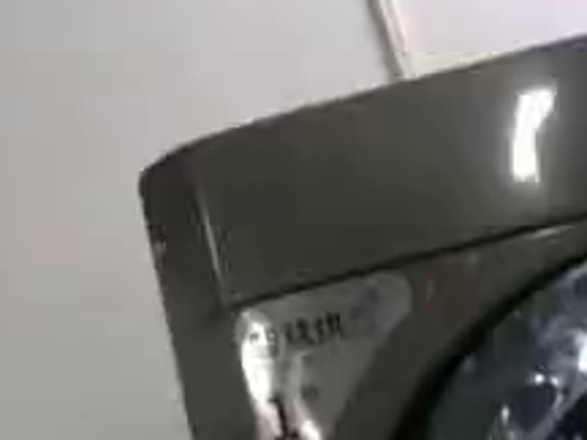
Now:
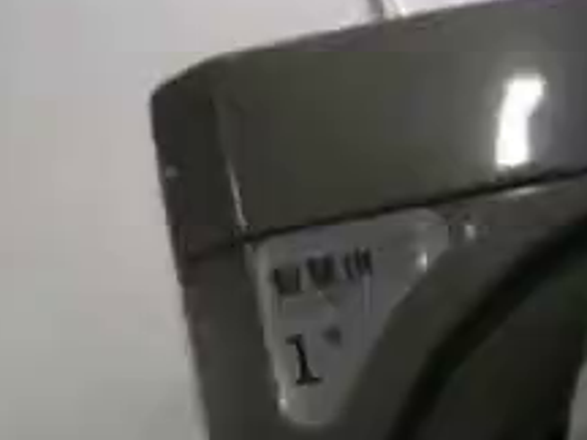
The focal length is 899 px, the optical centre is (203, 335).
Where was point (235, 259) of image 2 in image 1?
[218, 328]
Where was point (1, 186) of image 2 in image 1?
[33, 242]
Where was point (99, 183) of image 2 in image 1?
[125, 233]
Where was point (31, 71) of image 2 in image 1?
[56, 131]
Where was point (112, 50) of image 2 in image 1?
[132, 104]
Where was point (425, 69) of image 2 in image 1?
[386, 141]
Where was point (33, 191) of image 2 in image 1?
[64, 245]
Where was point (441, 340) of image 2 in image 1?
[411, 395]
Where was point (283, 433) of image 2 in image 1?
out of view
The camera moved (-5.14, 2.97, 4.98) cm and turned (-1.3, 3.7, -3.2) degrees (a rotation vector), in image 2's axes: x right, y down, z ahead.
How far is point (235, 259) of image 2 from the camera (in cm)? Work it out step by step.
In image 1: (218, 328)
Lens distortion: small
Corrected for the turn = (218, 328) rotated by (1.3, -3.7, 3.2) degrees = (161, 307)
Parallax in x = 161 − 235 = -74 px
Pixels from centre = 161 − 203 = -42 px
Depth = (focal length × move right − pixels from centre × move ahead) / parallax = (899 × (-5.14) − (-42) × 4.98) / (-74) = (-4620.86 − (-209.16)) / (-74) = -4411.7 / (-74) = 59.6 cm
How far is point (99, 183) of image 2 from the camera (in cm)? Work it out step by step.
In image 1: (125, 233)
Lens distortion: small
Corrected for the turn = (125, 233) rotated by (1.3, -3.7, 3.2) degrees = (72, 206)
Parallax in x = 72 − 99 = -27 px
Pixels from centre = 72 − 203 = -131 px
Depth = (focal length × move right − pixels from centre × move ahead) / parallax = (899 × (-5.14) − (-131) × 4.98) / (-27) = (-4620.86 − (-652.38)) / (-27) = -3968.48 / (-27) = 147.0 cm
